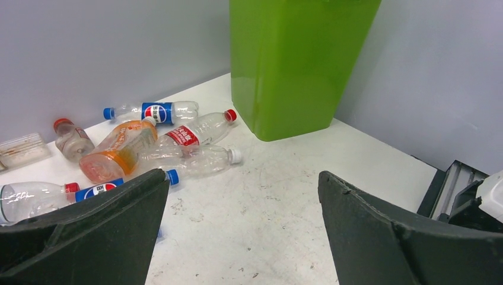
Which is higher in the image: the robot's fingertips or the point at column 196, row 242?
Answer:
the robot's fingertips
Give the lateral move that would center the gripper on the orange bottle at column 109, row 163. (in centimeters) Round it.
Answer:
left by 25 cm
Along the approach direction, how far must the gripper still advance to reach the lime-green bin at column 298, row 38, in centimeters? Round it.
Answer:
38 cm
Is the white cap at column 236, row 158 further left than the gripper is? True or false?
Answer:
true
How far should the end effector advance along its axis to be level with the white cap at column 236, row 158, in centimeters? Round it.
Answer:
26 cm
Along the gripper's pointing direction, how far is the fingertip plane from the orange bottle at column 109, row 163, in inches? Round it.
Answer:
7 in
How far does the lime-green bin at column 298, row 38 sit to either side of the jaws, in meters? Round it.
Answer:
right by 0.09 m
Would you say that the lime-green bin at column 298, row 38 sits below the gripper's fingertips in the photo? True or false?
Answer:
false
